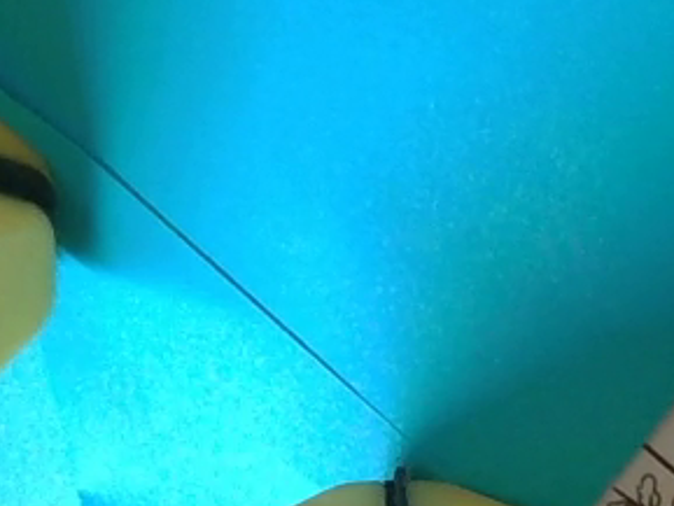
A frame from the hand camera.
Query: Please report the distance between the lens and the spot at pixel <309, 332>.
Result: 9.6 centimetres
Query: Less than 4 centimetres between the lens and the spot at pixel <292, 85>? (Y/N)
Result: N
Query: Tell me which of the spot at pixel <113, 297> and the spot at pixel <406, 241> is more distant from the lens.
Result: the spot at pixel <113, 297>
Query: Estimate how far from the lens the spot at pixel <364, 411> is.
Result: 9.5 centimetres
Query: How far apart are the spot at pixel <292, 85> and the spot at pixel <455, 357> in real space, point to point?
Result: 3.1 centimetres
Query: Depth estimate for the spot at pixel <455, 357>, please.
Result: 8.6 centimetres
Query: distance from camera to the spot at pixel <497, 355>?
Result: 8.4 centimetres
